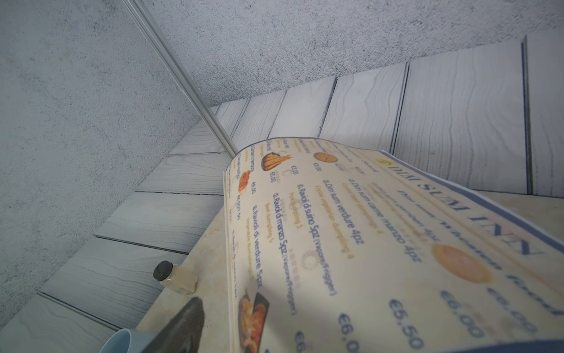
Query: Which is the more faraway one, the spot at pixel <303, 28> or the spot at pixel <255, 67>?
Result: Depth comparison of the spot at pixel <303, 28> and the spot at pixel <255, 67>: the farther is the spot at pixel <255, 67>.
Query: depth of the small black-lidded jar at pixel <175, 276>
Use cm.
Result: The small black-lidded jar at pixel <175, 276> lies at roughly 45.4 centimeters from the camera.
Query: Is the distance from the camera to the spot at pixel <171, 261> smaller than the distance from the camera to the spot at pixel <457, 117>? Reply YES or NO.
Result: NO
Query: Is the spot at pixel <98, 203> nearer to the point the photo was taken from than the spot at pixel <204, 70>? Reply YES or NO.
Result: YES
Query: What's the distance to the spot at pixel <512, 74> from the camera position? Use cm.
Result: The camera sees the spot at pixel <512, 74> at a depth of 27.2 centimeters.
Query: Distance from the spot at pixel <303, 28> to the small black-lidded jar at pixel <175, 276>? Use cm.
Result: distance from the small black-lidded jar at pixel <175, 276> to the spot at pixel <303, 28> is roughly 55.3 centimeters
